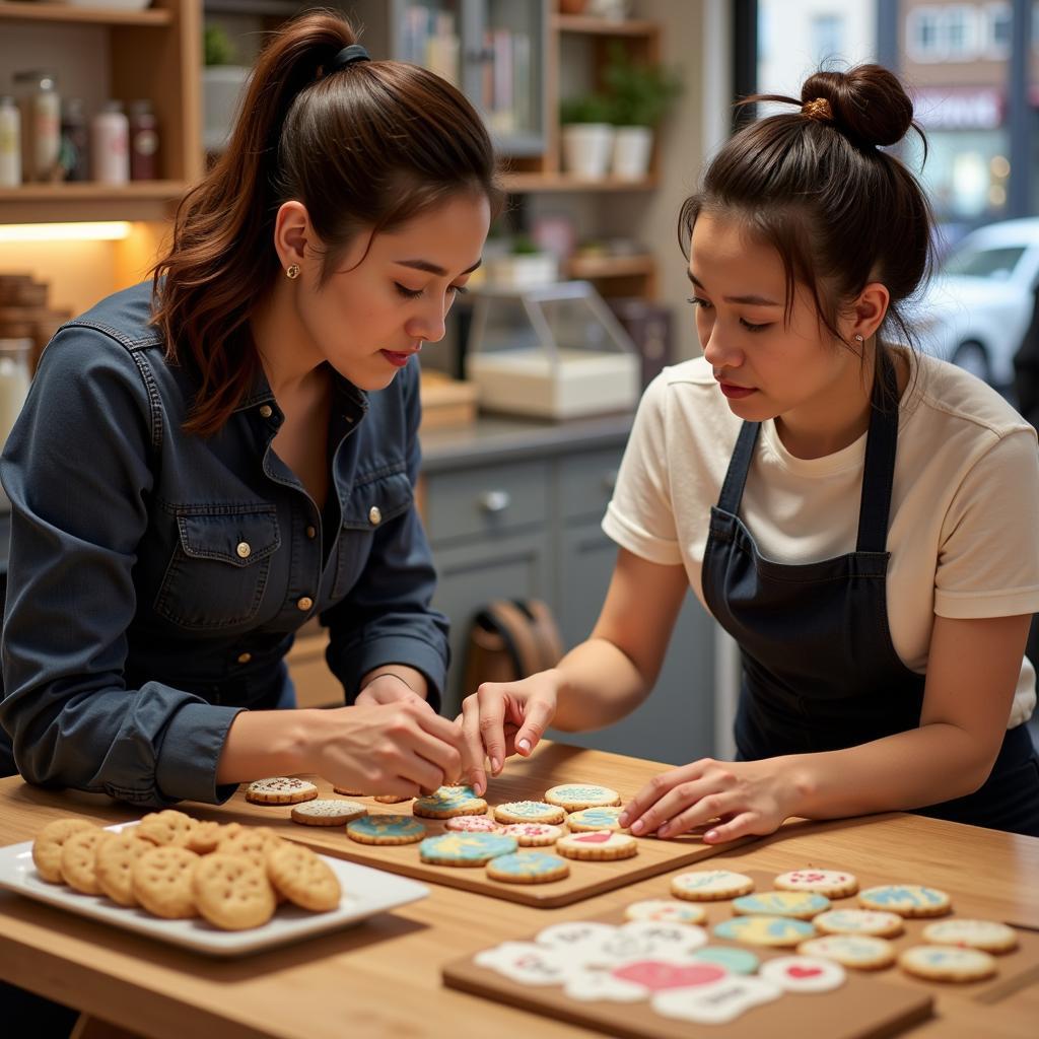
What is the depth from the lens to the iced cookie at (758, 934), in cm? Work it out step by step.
Edges: (713, 931), (814, 934)
Physical size across the line of sight ≈ 7.5 cm
Apparent size = √((814 - 713)² + (934 - 931)²) = 101 px
Focal length ≈ 1580 px
Depth = focal length · physical size / apparent size = 1580 · 7.5 / 101 = 117.3 cm
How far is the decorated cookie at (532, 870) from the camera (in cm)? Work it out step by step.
Edges: (485, 867), (570, 868)
Physical size across the line of sight ≈ 6.9 cm
Apparent size = √((570 - 485)² + (868 - 867)²) = 85 px
Depth = focal length · physical size / apparent size = 1580 · 6.9 / 85 = 128.3 cm
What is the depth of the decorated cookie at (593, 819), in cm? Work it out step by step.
Edges: (565, 820), (619, 818)
Physical size across the line of sight ≈ 5.0 cm
Apparent size = √((619 - 565)² + (820 - 818)²) = 54 px
Depth = focal length · physical size / apparent size = 1580 · 5.0 / 54 = 146.3 cm
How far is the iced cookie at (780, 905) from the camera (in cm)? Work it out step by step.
Edges: (733, 901), (829, 907)
Physical size across the line of sight ≈ 7.5 cm
Apparent size = √((829 - 733)² + (907 - 901)²) = 96 px
Depth = focal length · physical size / apparent size = 1580 · 7.5 / 96 = 123.4 cm
